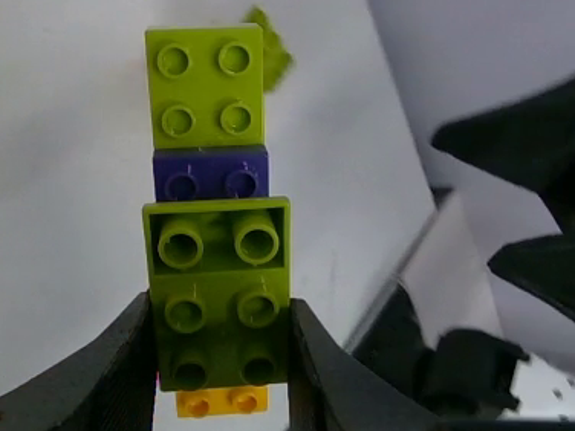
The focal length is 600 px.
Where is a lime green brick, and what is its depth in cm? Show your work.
Position in the image: (205, 69)
Edges: (203, 28), (209, 146)
Apparent size = sqrt((209 - 203)**2 + (146 - 28)**2) = 118 px
Actual size ~ 2.5 cm
Depth = focal length * actual size / apparent size = 600 * 2.5 / 118 = 12.7 cm
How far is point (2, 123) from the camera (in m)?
0.35
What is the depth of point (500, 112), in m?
0.29
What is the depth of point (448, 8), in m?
0.65
